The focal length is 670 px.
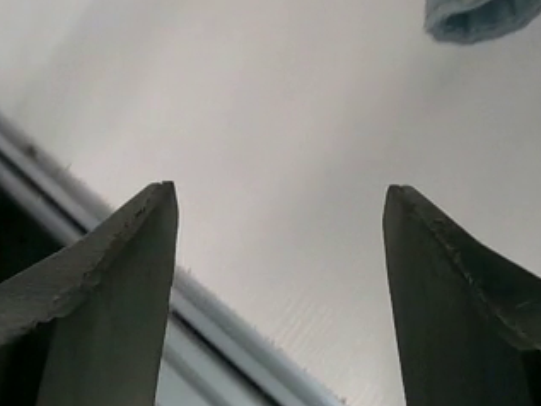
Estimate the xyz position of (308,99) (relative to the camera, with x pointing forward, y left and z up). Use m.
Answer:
(0.427, -0.023, 0.072)

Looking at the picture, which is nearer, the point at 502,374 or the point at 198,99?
the point at 502,374

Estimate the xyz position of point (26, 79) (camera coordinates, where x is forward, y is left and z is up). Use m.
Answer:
(0.516, 0.205, 0.105)

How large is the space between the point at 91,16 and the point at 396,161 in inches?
11.58

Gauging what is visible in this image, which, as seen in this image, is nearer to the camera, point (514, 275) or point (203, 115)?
point (514, 275)

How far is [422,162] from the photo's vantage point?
37.9cm

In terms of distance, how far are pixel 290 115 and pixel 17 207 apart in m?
0.211

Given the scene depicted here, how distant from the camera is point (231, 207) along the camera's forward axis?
419mm

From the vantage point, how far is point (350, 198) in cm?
39.1

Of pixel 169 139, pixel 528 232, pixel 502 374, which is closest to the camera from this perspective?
pixel 502 374

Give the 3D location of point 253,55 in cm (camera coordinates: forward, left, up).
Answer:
(45.5, 1.5, 10.9)

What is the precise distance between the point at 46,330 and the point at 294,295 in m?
0.314

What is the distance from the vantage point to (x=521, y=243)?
344 mm

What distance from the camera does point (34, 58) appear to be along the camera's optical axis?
0.522 m

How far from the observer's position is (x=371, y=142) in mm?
398

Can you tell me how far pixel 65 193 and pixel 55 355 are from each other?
15.91 inches

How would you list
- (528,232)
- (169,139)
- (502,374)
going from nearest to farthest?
(502,374), (528,232), (169,139)

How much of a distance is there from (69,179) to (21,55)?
140 mm

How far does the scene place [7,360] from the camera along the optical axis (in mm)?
68

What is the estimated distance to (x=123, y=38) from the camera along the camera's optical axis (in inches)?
19.69

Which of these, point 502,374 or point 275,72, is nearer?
point 502,374

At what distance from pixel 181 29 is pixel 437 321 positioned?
0.420 meters

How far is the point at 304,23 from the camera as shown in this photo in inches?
17.71
